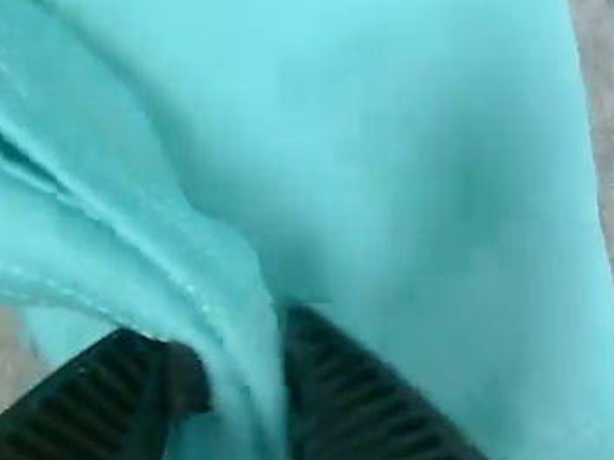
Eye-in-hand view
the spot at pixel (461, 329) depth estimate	16.7 cm.
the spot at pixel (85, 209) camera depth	12.2 cm.
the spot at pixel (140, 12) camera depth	13.9 cm.
